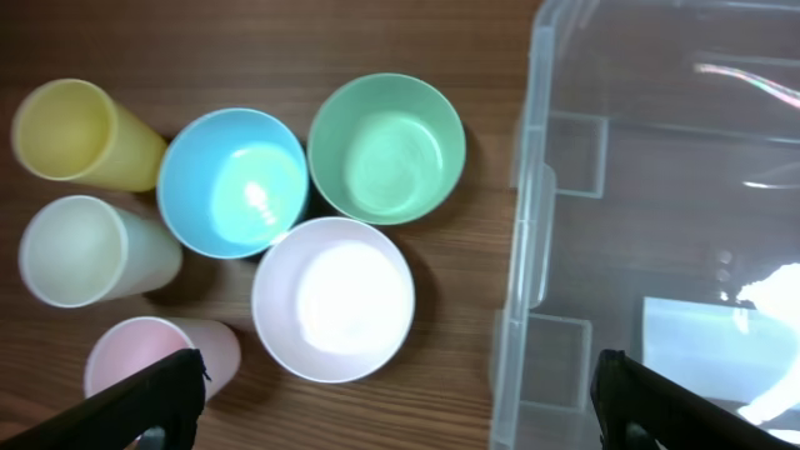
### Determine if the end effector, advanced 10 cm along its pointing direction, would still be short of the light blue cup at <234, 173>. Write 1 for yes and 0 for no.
1

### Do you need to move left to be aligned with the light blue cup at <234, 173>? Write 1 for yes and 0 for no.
1

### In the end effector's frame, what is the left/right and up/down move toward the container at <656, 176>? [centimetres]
In the gripper's own frame, pointing the fingers straight at the container at <656, 176> calls for a shift of 21.2 cm right and 3.8 cm down.

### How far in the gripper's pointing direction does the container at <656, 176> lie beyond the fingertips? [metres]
The container at <656, 176> is 0.247 m ahead.

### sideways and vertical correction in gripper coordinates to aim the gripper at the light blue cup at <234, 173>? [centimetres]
The gripper should go 14.8 cm left and 4.4 cm down.

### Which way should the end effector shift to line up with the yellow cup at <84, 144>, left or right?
Going by the photo, left.

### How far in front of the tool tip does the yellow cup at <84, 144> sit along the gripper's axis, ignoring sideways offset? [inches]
Approximately 10.1 in.

